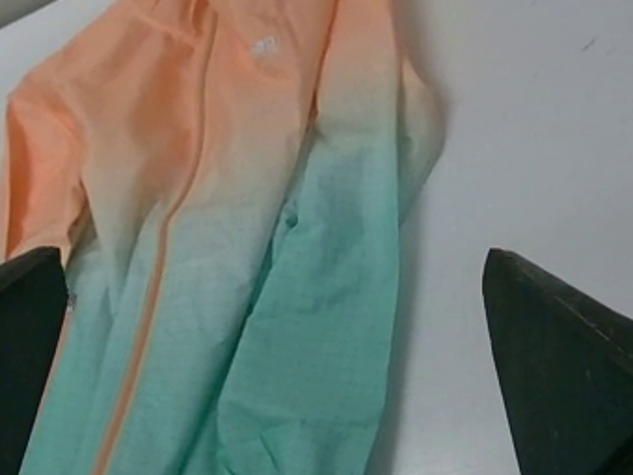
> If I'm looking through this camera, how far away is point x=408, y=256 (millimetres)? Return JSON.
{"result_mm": 530}
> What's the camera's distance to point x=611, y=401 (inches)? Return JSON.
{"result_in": 3.6}
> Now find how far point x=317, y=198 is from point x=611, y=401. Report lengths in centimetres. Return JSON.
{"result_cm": 46.6}
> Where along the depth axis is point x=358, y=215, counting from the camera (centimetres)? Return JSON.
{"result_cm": 54.6}
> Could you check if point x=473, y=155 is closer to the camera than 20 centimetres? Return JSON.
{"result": false}
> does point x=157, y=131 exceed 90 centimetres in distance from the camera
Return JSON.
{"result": false}
